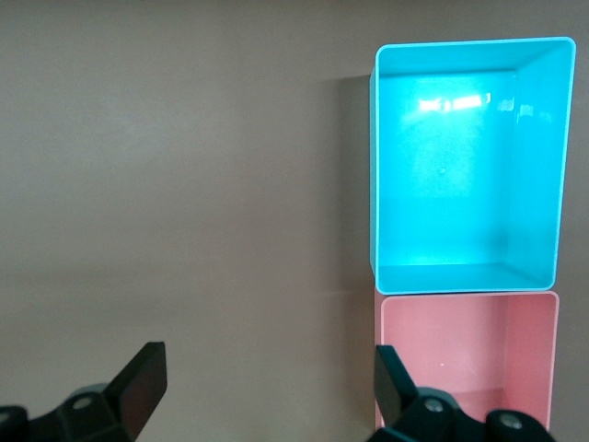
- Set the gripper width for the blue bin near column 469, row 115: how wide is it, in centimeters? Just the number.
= 24.5
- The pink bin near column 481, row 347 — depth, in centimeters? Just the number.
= 59.5
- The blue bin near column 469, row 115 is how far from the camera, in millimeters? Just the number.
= 539
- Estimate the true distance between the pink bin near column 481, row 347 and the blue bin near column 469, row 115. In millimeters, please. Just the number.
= 381
